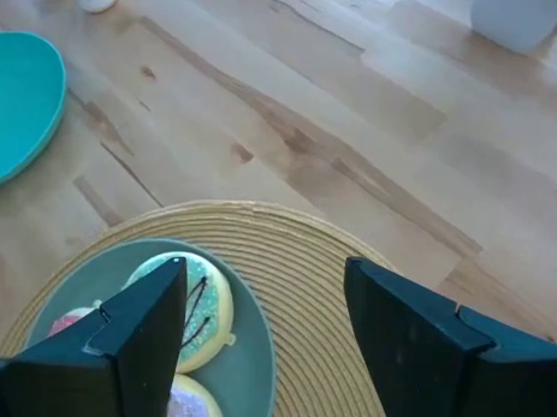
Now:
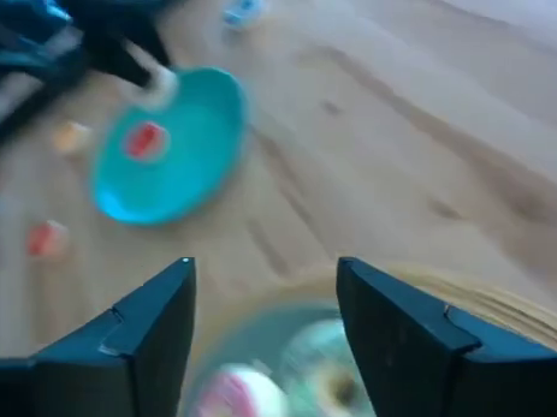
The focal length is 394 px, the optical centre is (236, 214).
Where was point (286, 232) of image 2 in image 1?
[114, 186]
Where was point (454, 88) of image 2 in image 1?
[246, 53]
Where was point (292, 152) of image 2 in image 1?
[114, 113]
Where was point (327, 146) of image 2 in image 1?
[146, 105]
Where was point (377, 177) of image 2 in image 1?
[189, 130]
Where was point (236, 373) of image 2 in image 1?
[73, 312]
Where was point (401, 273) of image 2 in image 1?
[213, 206]
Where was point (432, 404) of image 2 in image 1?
on the gripper
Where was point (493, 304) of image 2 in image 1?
[280, 219]
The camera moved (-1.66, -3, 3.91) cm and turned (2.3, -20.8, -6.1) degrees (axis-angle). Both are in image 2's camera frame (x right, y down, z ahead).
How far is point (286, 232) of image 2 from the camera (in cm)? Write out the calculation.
In image 1: (114, 186)
Lens distortion: small
Corrected for the turn = (114, 186) rotated by (-2.3, 20.8, 6.1) degrees = (263, 198)
Disparity in y = 198 − 232 = -34 px
Pixels from centre = 198 − 214 = -16 px
Depth = (focal length × move down − pixels from centre × move ahead) / disparity = (394 × (-3) − (-16) × 3.91) / (-34) = (-1182 − (-62.56)) / (-34) = -1119.44 / (-34) = 32.9 cm
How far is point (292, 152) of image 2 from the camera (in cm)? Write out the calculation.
In image 1: (114, 113)
Lens distortion: small
Corrected for the turn = (114, 113) rotated by (-2.3, 20.8, 6.1) degrees = (271, 129)
Disparity in y = 129 − 152 = -23 px
Pixels from centre = 129 − 214 = -85 px
Depth = (focal length × move down − pixels from centre × move ahead) / disparity = (394 × (-3) − (-85) × 3.91) / (-23) = (-1182 − (-332.35)) / (-23) = -849.65 / (-23) = 36.9 cm
